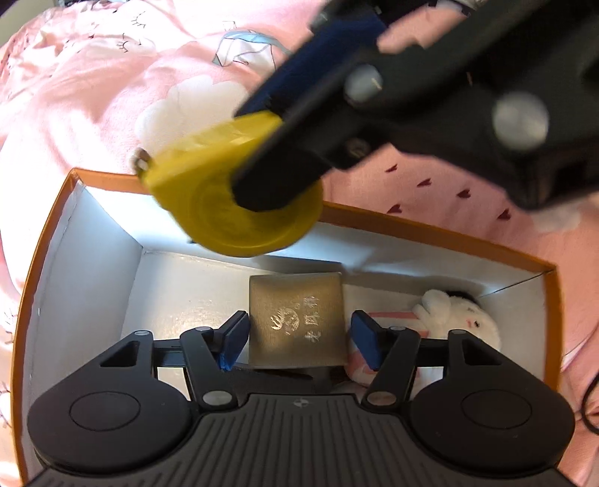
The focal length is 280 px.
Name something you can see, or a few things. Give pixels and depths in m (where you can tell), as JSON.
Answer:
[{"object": "tape measure", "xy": [228, 196]}, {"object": "black cable", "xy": [584, 401]}, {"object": "flat gold case", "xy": [295, 318], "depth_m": 0.140}, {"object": "orange box", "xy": [430, 232]}]

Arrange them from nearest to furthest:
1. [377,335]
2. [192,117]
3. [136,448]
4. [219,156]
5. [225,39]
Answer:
[136,448]
[219,156]
[377,335]
[192,117]
[225,39]

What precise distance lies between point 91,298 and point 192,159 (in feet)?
0.447

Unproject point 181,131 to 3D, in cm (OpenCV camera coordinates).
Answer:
(-8.4, -8.5, 17.3)

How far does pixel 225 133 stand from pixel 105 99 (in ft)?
0.626

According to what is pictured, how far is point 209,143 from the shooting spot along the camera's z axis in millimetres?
77

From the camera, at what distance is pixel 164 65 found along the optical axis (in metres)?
0.183

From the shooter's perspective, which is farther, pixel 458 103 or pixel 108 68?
pixel 108 68

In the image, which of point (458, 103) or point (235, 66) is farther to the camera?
point (235, 66)

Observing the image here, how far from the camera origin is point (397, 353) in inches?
3.26

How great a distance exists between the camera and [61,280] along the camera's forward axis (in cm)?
11.3

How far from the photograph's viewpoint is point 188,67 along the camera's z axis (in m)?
0.182

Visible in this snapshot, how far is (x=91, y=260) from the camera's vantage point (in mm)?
141

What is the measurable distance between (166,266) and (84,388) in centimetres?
14.4

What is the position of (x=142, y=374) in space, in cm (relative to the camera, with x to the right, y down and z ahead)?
(-4.4, 3.4, 6.4)

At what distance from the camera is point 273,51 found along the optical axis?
0.210 meters

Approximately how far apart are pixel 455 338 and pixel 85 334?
202mm

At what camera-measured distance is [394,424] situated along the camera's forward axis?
51 mm
